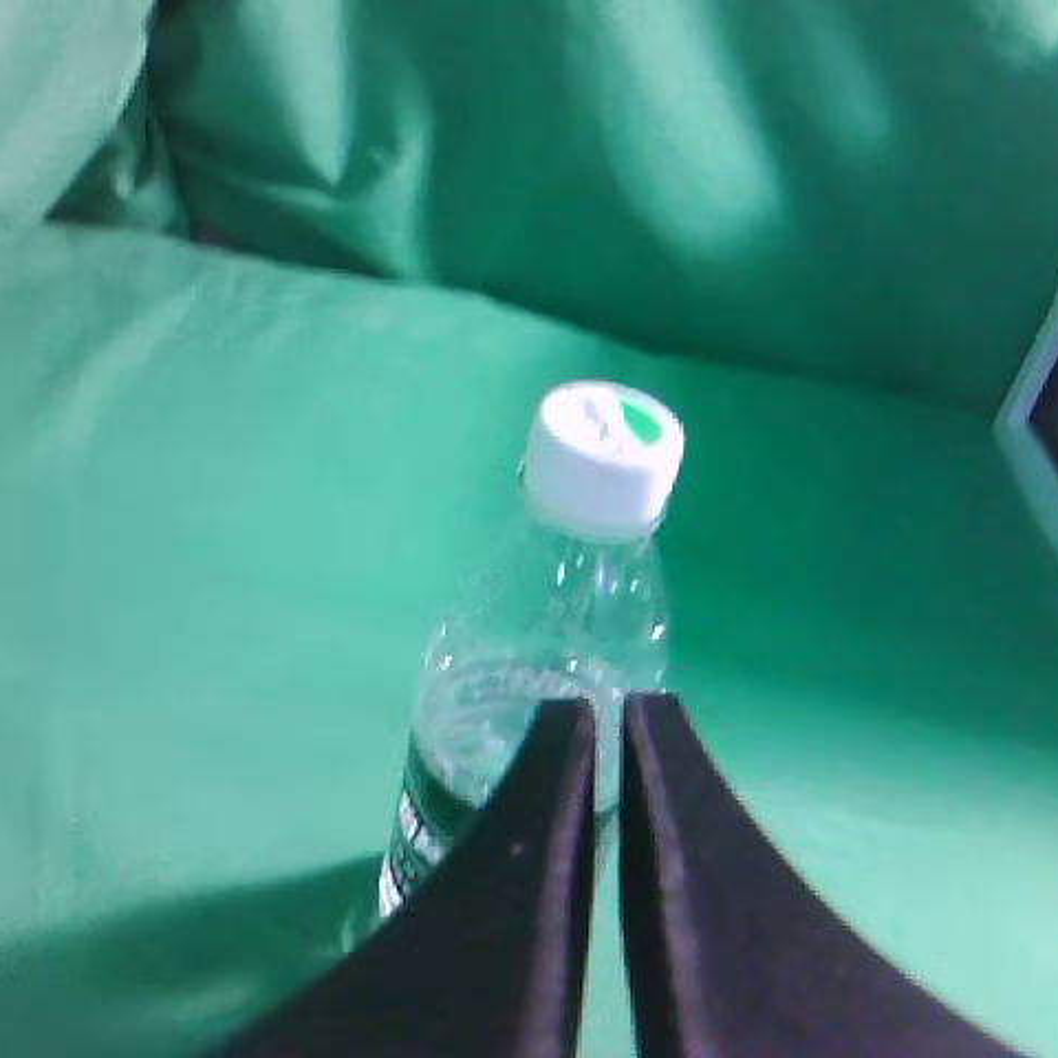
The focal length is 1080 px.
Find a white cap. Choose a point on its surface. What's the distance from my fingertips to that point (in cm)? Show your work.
Where the fingertips would meet: at (615, 778), depth ≈ 12.0 cm
White cap: at (605, 459), depth ≈ 21.8 cm
Forward = object depth - fingertip depth = 21.8 - 12.0 = 9.8 cm
Right of the fingertips ≈ 0.0 cm
Down from the fingertips ≈ -3.8 cm
Total distance = sqrt(forward^2 + right^2 + down^2) = sqrt(9.8^2 + 0.0^2 + (-3.8)^2) = 10.5 cm
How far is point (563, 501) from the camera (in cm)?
22.6
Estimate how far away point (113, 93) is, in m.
0.632
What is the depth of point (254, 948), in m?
0.306
